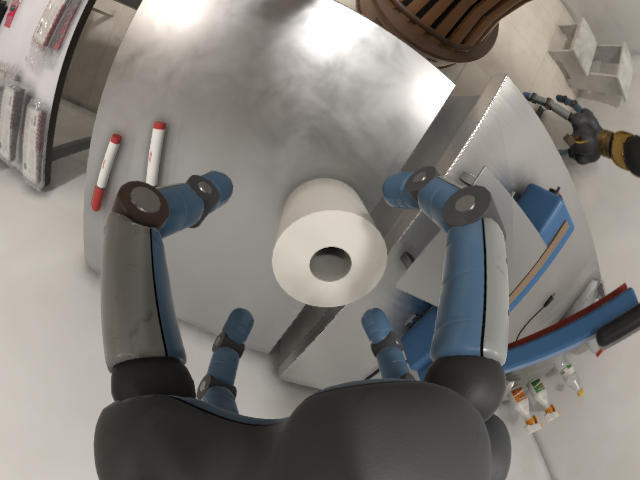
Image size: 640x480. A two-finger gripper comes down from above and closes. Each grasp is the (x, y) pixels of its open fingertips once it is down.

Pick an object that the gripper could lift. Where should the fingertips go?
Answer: [[97, 166], [117, 182]]

